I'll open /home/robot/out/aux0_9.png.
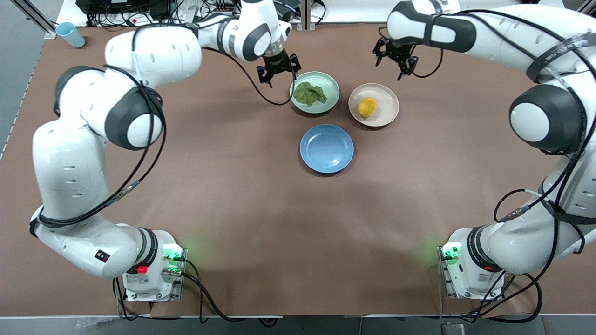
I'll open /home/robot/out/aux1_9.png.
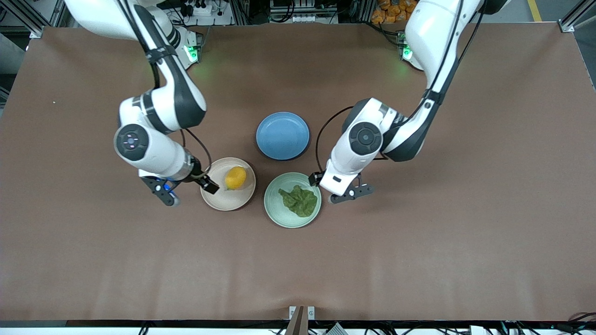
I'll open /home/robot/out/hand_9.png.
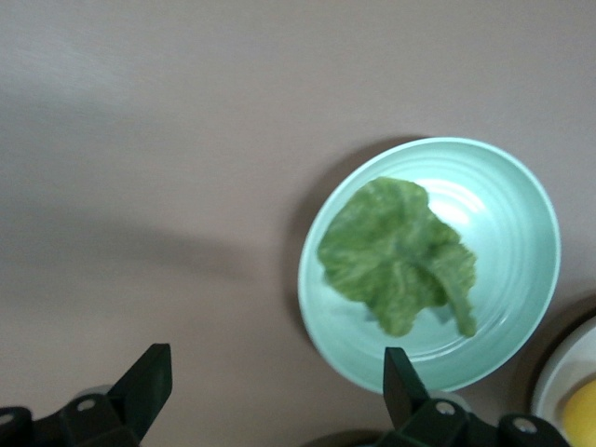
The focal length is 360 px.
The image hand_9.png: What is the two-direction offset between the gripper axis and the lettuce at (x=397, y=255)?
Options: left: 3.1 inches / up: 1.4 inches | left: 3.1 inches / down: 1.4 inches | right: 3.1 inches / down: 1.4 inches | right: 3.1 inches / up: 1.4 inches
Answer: right: 3.1 inches / up: 1.4 inches
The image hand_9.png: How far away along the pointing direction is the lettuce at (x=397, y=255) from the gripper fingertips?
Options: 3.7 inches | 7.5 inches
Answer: 3.7 inches
